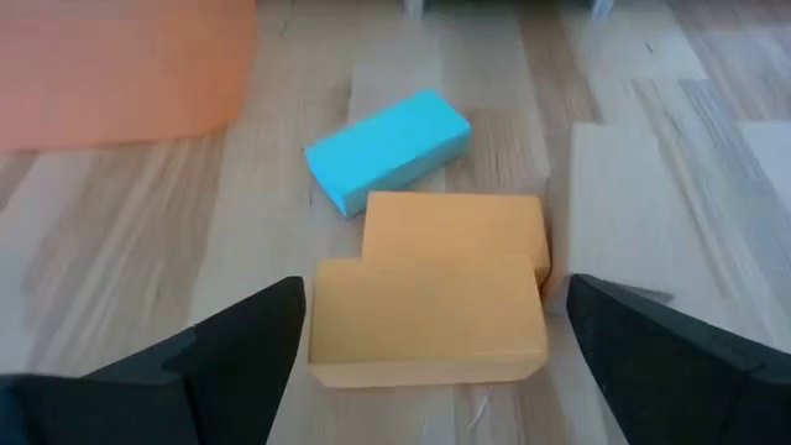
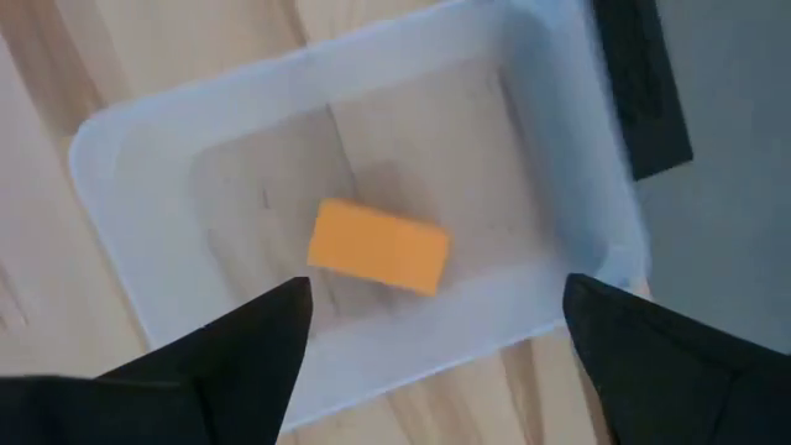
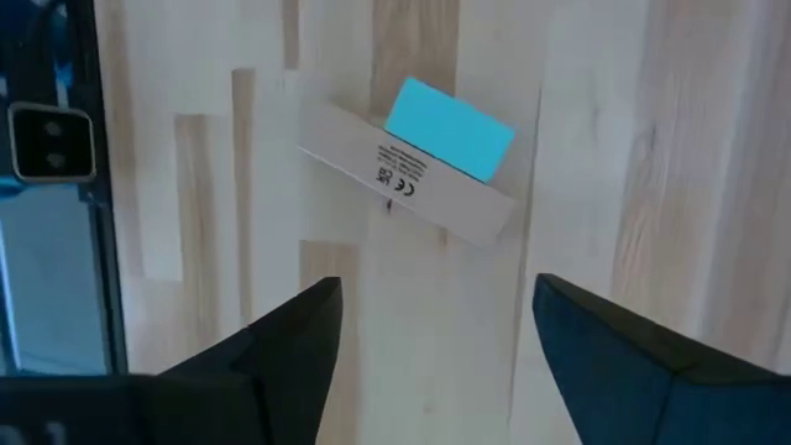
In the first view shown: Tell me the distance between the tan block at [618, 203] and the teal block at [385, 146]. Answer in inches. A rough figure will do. 3
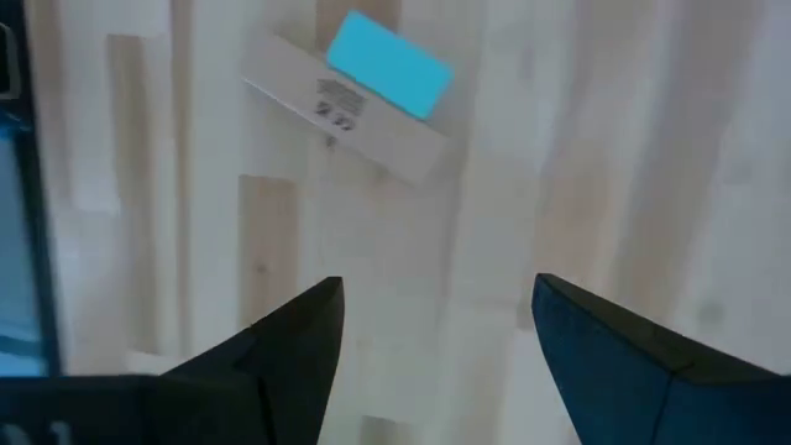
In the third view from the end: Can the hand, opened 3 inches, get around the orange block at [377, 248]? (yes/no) Yes.
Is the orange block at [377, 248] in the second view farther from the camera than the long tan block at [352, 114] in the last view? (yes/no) No.
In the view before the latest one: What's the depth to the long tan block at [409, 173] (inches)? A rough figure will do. 8
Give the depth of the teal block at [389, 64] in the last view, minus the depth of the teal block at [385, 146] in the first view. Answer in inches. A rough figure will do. 2
